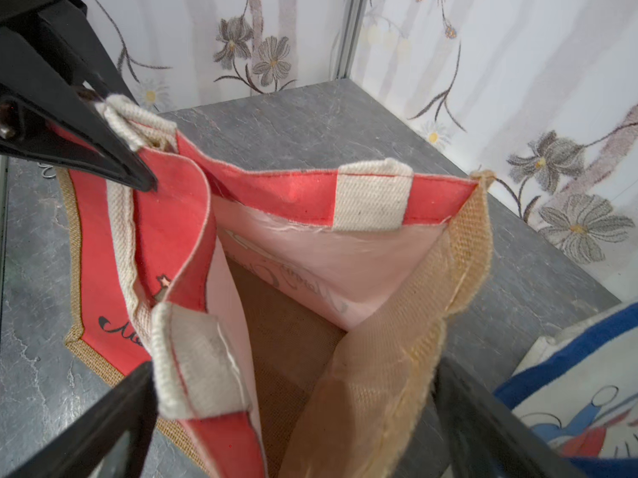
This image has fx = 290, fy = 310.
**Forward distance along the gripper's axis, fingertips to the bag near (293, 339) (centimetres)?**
Roughly 16.6 centimetres.

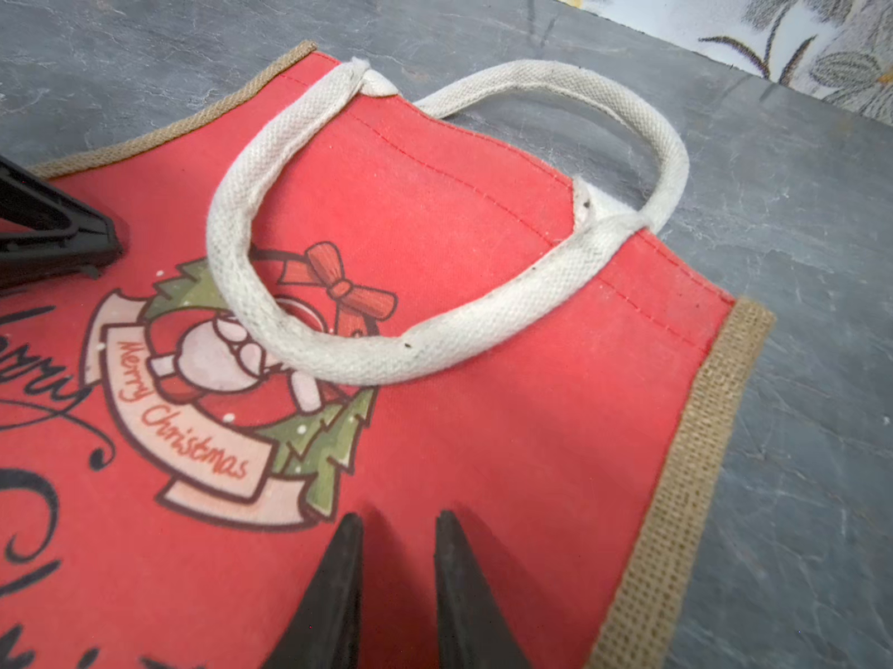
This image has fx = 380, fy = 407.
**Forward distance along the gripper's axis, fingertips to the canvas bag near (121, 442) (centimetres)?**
Roughly 1.7 centimetres.

